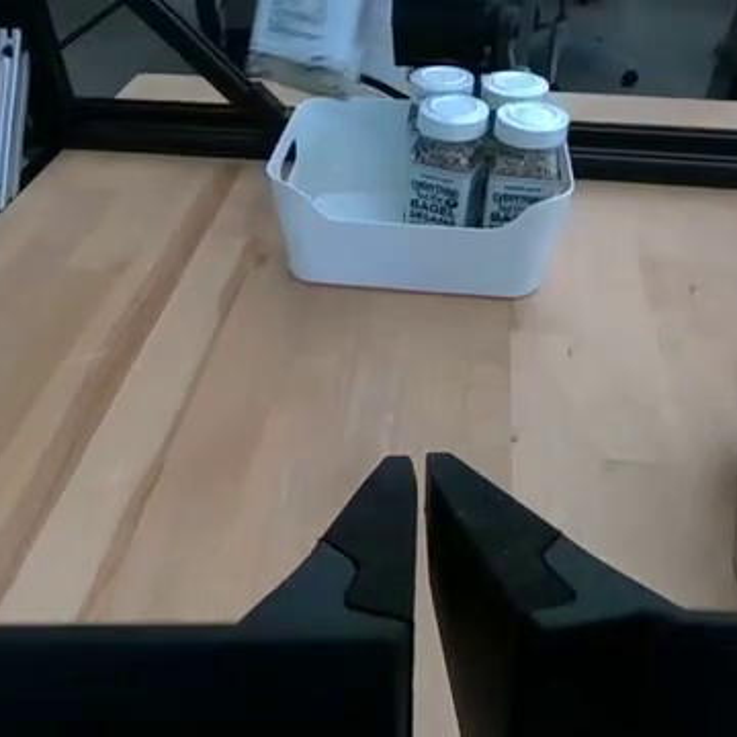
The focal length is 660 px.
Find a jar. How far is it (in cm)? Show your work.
Pixel: (447, 195)
Opposite edges: (443, 223), (453, 94)
Span in the image = sqrt((453 - 443)^2 + (223 - 94)^2) = 129 px
Actual span ≈ 8.2 cm
Depth = focal length * actual span / span in the image = 660 * 8.2 / 129 = 42.0 cm
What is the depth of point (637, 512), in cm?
33.3
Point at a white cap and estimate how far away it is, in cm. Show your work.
Pixel: (451, 113)
Opposite edges: (418, 118), (488, 118)
Span in the image = 488 - 418 = 70 px
Actual span ≈ 4.4 cm
Depth = focal length * actual span / span in the image = 660 * 4.4 / 70 = 41.5 cm
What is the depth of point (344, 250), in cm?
45.0
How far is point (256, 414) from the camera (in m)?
0.386
